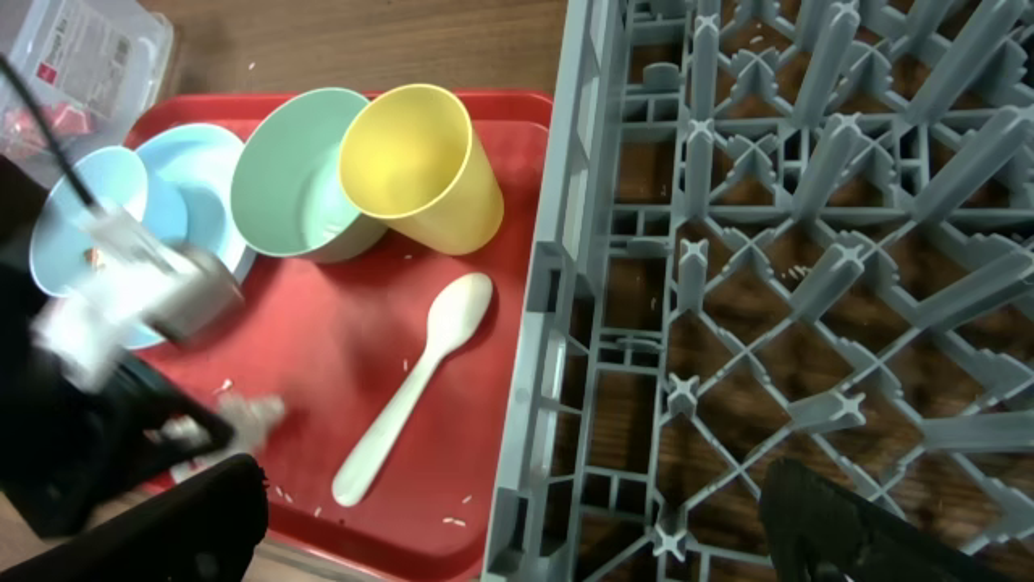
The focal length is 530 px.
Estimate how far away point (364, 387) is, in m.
0.329
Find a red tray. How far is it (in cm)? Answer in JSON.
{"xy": [325, 337], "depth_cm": 34.8}
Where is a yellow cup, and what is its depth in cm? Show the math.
Pixel: (414, 170)
Edge pixels: (355, 204), (482, 149)
Span in pixels = √((482 - 355)² + (204 - 149)²) = 138 px
Real span ≈ 7.3 cm
Distance from the camera = focal length × real span / span in pixels = 530 × 7.3 / 138 = 28.0 cm
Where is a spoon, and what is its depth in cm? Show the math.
Pixel: (461, 301)
Edge pixels: (348, 505), (478, 274)
Span in pixels = √((478 - 348)² + (505 - 274)²) = 265 px
Real span ≈ 15.6 cm
Distance from the camera = focal length × real span / span in pixels = 530 × 15.6 / 265 = 31.2 cm
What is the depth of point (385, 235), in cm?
35.6
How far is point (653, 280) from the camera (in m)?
0.287
